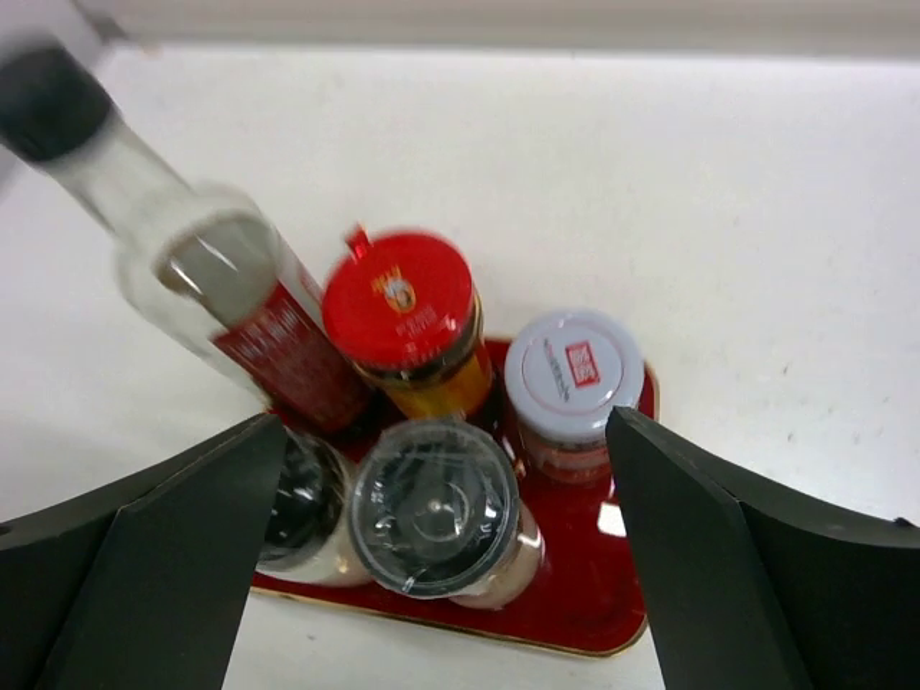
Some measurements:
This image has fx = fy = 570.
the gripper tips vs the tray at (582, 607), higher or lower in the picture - higher
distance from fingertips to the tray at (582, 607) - 19.6 centimetres
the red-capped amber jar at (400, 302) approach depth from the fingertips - 8.4 centimetres
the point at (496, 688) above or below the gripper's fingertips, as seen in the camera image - below
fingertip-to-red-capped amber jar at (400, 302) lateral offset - left by 2.0 centimetres
